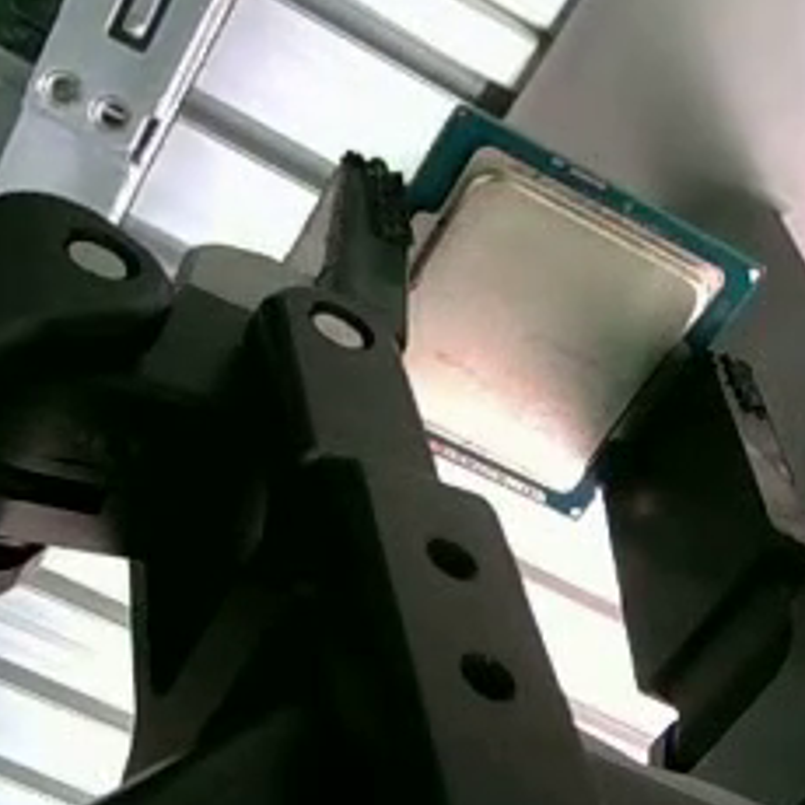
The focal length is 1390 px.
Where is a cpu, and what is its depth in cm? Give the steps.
Location: (568, 334)
Edges: (463, 458), (610, 187)
Apparent size = √((610 - 463)² + (458 - 187)²) = 308 px
True size ≈ 3.3 cm
Depth = focal length · true size / apparent size = 1390 · 3.3 / 308 = 14.9 cm
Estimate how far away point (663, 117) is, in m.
0.35
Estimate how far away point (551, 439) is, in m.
0.15
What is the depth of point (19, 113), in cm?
19.2
